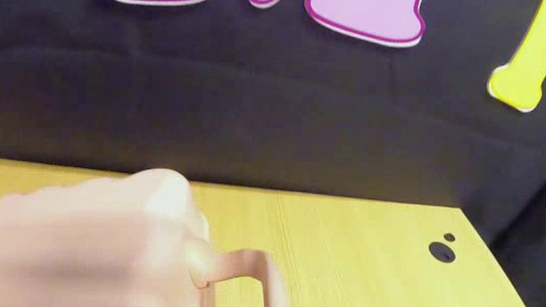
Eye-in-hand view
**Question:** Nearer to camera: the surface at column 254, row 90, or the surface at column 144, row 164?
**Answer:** the surface at column 254, row 90

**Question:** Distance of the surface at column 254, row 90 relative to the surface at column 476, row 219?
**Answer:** 56.7 centimetres

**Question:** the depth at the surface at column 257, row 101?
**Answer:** 40.4 centimetres

